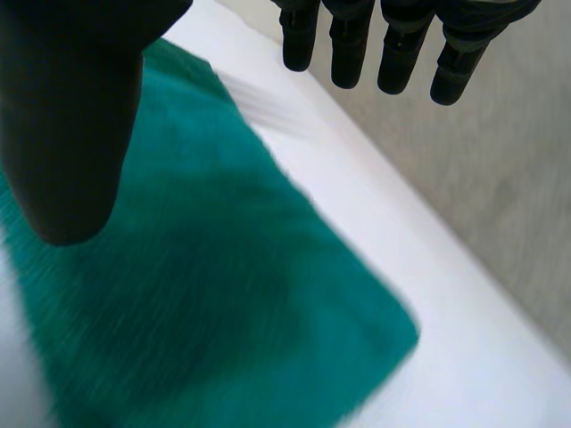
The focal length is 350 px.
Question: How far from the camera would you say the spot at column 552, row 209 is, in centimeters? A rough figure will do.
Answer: 52 cm

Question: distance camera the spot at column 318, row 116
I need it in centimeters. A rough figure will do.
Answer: 58 cm

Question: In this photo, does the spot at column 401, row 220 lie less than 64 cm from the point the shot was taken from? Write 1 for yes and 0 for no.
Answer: 1

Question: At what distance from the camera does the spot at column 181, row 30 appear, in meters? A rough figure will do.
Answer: 0.44 m

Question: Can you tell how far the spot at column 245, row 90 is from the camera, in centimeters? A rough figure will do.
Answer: 44 cm

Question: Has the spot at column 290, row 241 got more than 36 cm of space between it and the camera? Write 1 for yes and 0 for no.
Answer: 0

